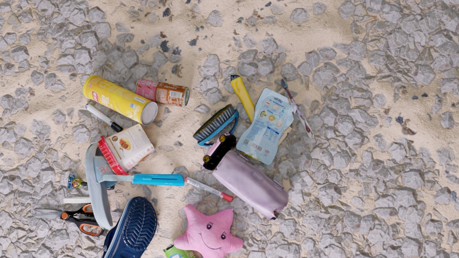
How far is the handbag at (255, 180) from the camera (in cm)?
98.3
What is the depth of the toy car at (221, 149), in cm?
104.1
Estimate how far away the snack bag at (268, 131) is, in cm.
102.0
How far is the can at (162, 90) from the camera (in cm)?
106.7
